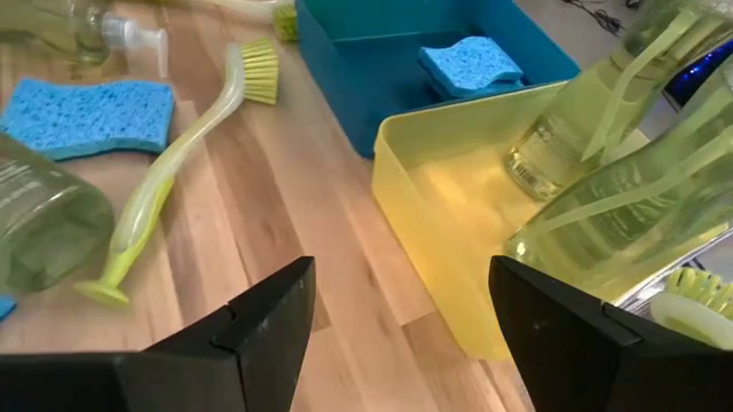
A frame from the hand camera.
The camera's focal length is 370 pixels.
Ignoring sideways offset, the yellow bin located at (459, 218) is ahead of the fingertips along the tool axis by twenty-one centimetres.
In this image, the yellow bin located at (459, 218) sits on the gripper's right.
